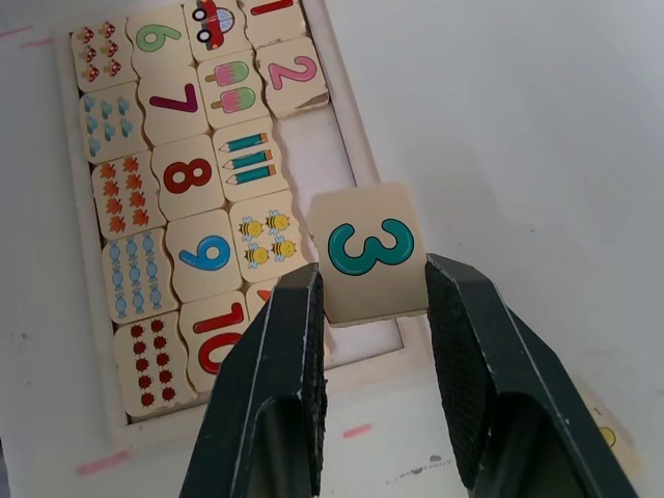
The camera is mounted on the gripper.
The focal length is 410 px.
If I'm looking through this camera, how far away is point (x=120, y=169) in centimeters? Digits only.
17.7
Please estimate how far point (x=28, y=228) lies from point (x=216, y=135). (Unit: centimeters) Digits only.
9.4
Work out how far point (x=216, y=135) is from the camera's viewpoint. (Unit: centimeters) Digits only.
17.8
Depth to point (x=28, y=228), please. (Unit: centimeters) Digits only.
17.8
What distance separates point (x=36, y=346) from the camera in centimeters? Digits only.
16.9
What's farther from the viewpoint: point (x=231, y=325) or point (x=222, y=30)?
point (x=222, y=30)
Check whether the distance from the camera to point (x=491, y=460) is below 14 centimeters.
Yes
